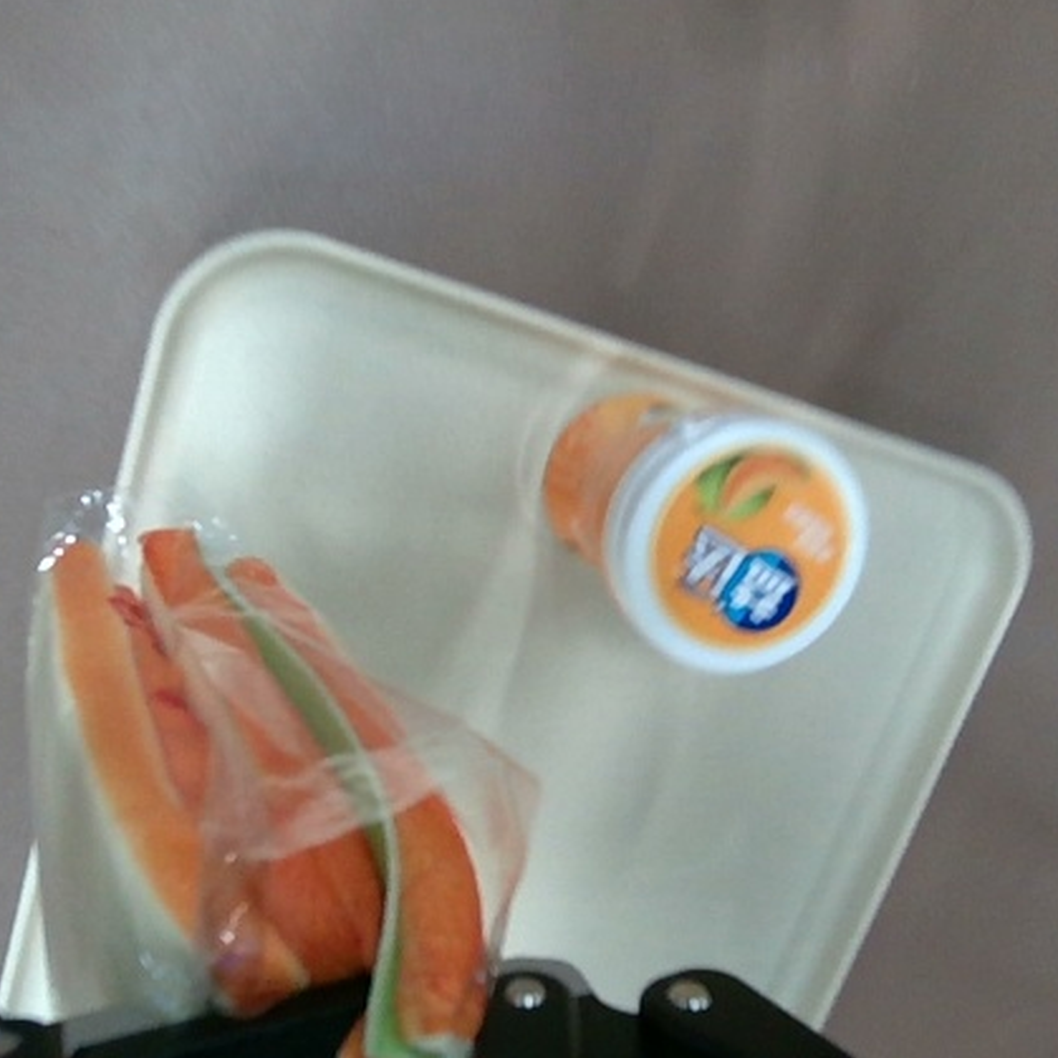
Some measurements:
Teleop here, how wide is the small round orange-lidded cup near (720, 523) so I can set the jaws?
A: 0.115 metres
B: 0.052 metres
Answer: B: 0.052 metres
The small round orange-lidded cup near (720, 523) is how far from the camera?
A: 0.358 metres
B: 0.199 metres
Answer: B: 0.199 metres
